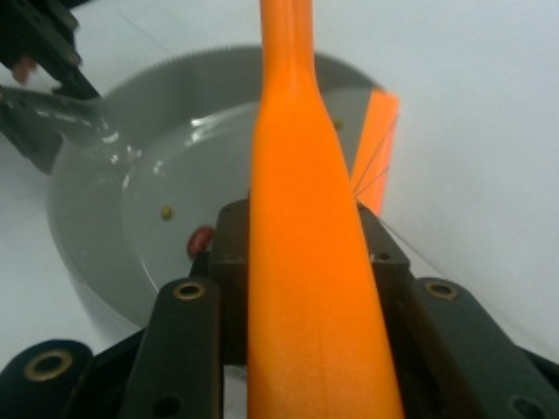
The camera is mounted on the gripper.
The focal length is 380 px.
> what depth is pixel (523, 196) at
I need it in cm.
Roughly 18.2 centimeters from the viewpoint.
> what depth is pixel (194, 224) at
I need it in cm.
Roughly 19.4 centimeters from the viewpoint.
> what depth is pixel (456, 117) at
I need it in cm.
Roughly 21.7 centimeters from the viewpoint.
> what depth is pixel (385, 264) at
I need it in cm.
Roughly 8.1 centimeters from the viewpoint.
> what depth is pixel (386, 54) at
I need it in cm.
Roughly 25.9 centimeters from the viewpoint.
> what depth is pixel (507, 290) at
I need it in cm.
Roughly 15.6 centimeters from the viewpoint.
